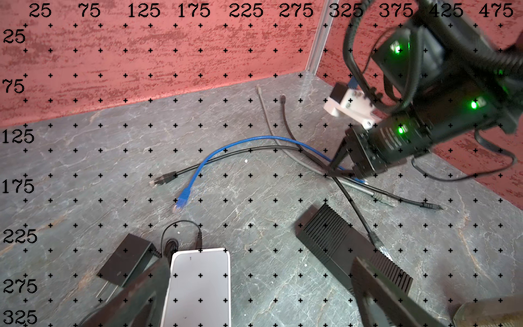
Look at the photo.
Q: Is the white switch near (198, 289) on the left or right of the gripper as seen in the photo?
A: left
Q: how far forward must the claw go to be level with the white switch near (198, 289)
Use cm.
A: 6.6cm
